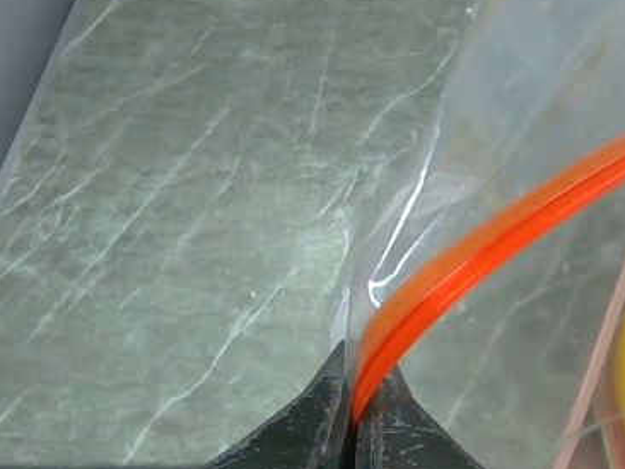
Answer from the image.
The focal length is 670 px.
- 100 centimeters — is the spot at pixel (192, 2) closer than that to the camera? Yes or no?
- yes
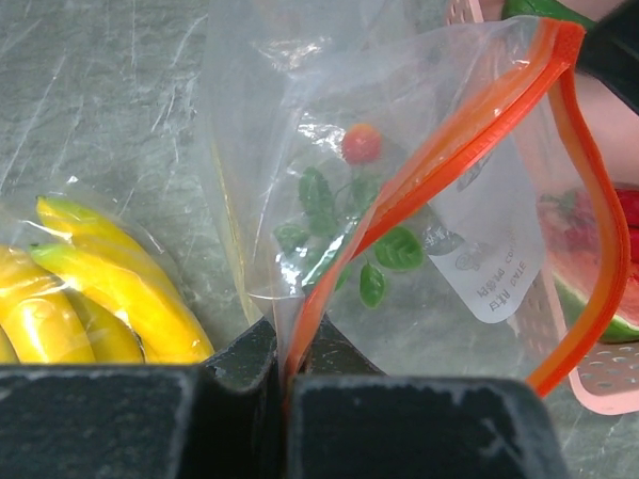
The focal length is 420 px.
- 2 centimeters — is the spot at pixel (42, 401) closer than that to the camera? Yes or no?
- no
